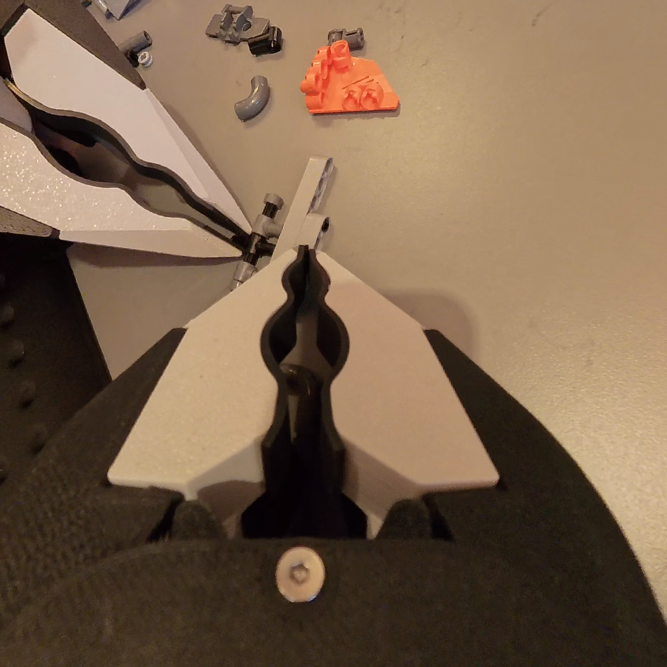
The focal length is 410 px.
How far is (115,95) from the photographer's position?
13.0cm

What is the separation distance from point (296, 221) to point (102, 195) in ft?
0.23

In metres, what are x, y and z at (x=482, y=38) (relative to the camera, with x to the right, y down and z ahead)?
(0.056, -0.114, 0.149)

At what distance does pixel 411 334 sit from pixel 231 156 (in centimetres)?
13.6

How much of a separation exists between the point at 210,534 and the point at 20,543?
0.03 metres

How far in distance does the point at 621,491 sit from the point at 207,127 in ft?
0.69

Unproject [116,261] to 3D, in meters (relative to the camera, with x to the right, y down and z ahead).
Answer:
(-0.109, -0.038, 0.195)

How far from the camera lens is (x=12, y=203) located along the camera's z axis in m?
0.12

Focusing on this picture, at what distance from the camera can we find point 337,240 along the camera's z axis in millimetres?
157

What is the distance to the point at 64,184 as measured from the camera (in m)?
0.13

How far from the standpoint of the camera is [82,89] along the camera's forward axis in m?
0.13

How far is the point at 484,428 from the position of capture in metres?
0.08

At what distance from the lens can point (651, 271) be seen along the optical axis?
12.3 cm

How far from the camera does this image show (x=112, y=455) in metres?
0.07

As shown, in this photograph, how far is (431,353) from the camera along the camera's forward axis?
90 mm

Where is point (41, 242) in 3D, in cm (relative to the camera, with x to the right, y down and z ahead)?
(-15.3, -4.9, 20.0)
